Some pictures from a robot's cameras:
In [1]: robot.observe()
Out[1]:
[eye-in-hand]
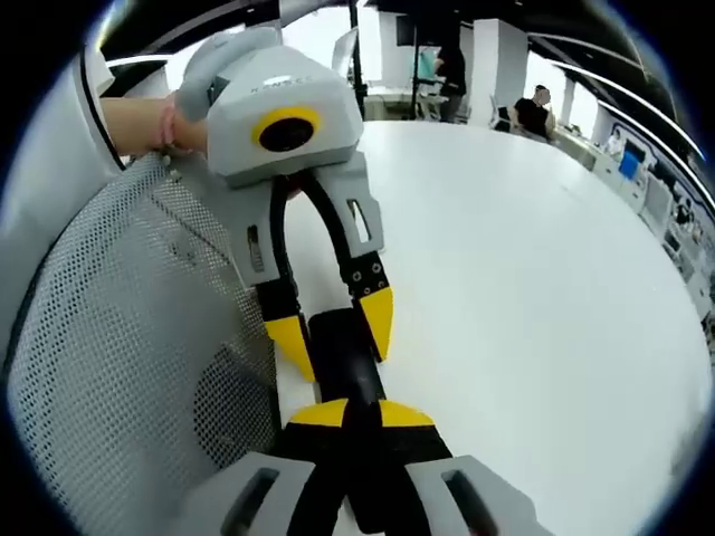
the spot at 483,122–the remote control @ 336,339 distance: 386.7 cm
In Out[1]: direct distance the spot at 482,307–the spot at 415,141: 43.6 cm
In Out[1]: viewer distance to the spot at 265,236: 11.7 cm
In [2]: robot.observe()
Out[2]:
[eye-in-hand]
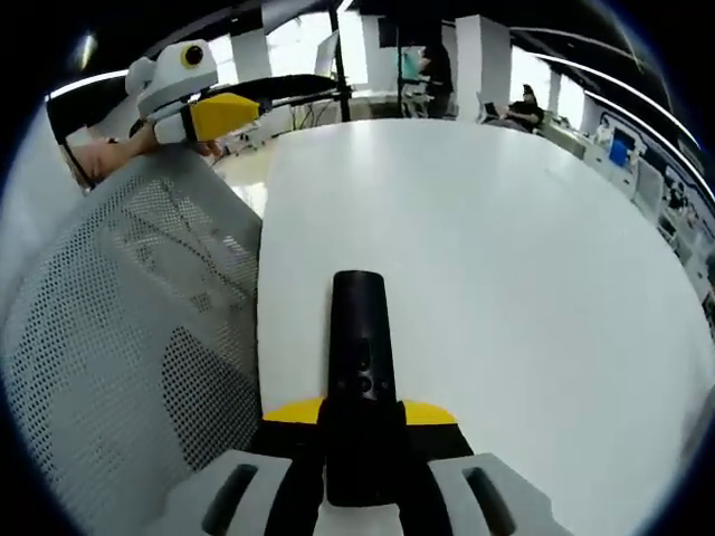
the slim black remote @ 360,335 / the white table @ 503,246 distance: 17.4 cm
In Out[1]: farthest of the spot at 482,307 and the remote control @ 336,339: The spot at 482,307
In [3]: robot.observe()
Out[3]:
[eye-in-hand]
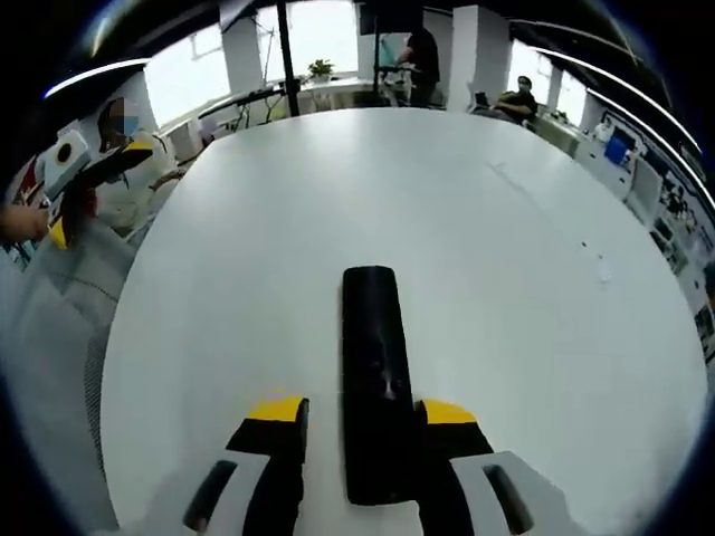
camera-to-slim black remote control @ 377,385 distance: 10.8 cm
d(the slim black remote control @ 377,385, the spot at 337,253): 12.2 cm
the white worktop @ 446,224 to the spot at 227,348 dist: 22.4 cm
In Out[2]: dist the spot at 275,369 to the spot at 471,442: 12.9 cm
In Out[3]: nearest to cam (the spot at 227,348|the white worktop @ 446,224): The spot at 227,348
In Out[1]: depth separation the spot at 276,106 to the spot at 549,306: 10.7 cm
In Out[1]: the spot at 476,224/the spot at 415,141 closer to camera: The spot at 476,224
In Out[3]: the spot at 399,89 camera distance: 148.7 cm
